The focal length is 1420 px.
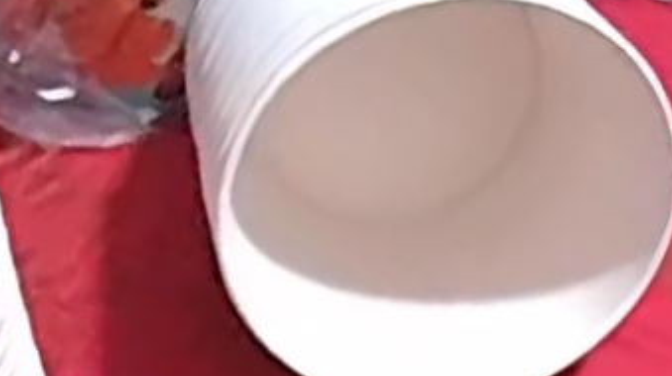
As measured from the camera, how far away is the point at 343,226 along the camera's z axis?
650 millimetres

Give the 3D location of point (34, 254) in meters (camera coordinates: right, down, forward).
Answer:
(-0.143, 0.031, 0.691)

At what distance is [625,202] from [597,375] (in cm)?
10.7

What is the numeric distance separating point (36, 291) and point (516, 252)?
0.22 metres

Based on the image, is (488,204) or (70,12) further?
(70,12)

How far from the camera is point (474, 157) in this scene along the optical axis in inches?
24.61

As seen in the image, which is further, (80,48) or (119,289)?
(80,48)

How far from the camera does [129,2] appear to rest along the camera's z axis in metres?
0.74

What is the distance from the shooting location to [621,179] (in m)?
0.62

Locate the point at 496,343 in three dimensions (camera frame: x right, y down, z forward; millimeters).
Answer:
(62, 61, 549)

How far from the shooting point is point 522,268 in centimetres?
65.4

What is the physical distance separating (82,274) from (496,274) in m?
0.19

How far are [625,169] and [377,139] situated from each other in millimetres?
110

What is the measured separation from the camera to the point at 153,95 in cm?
76.8

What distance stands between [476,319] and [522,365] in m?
0.03

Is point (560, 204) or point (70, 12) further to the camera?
point (70, 12)

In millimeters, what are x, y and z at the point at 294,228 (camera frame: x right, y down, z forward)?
(-19, 18, 652)

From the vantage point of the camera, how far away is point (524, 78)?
1.962ft

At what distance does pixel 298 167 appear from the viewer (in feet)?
2.10

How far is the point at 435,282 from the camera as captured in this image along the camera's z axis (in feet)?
2.17

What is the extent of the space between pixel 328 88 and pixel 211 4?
0.06 metres
